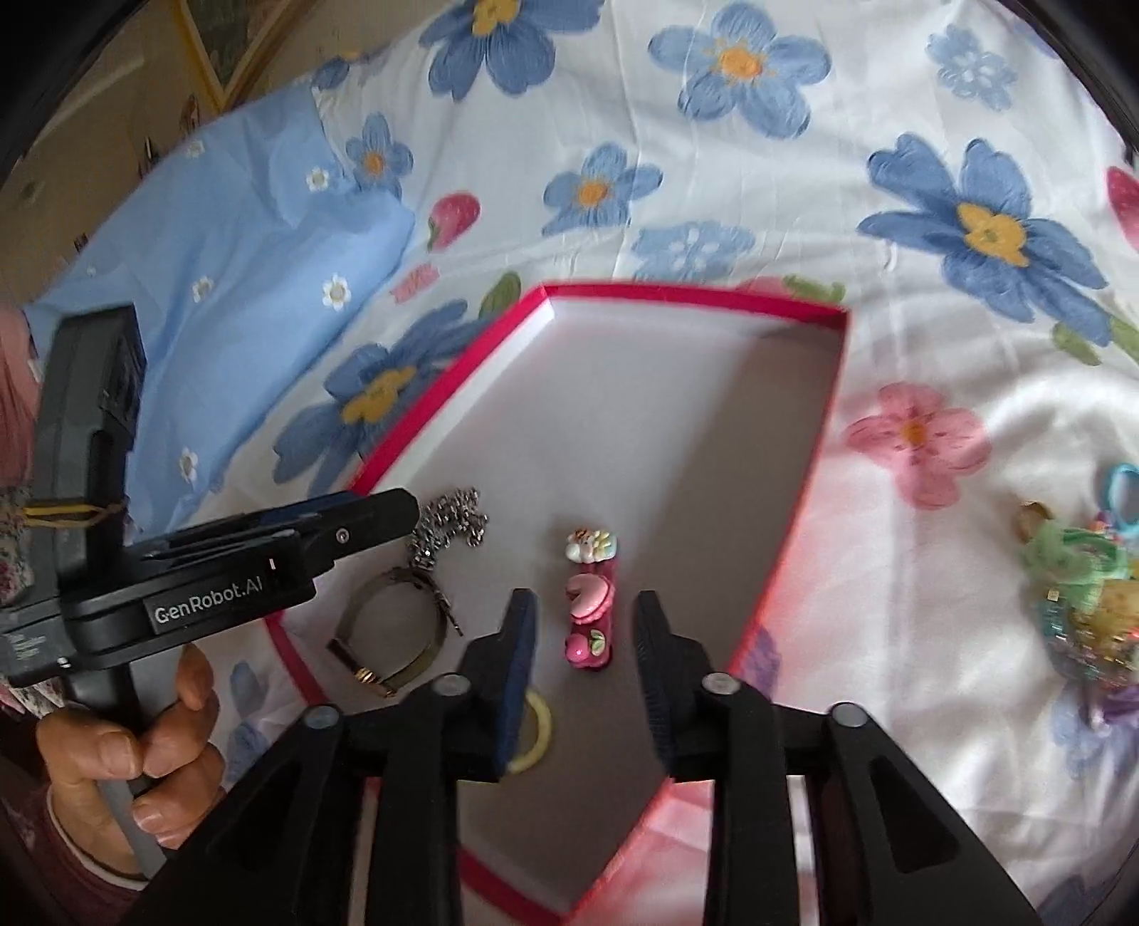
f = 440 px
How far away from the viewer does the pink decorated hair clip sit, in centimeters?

15.9 cm

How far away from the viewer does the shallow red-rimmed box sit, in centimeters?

21.4 cm

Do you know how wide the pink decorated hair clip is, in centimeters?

1.7 cm

